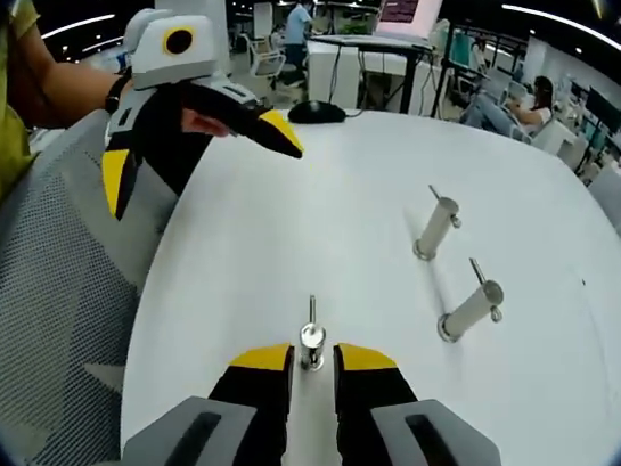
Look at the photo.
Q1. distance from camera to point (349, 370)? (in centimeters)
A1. Roughly 8.1 centimeters

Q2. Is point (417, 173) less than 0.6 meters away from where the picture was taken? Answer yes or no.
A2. Yes

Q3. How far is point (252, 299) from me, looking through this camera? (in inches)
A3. Roughly 7.4 inches

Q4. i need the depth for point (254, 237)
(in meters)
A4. Roughly 0.233 meters

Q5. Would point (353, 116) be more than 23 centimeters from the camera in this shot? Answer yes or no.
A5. Yes

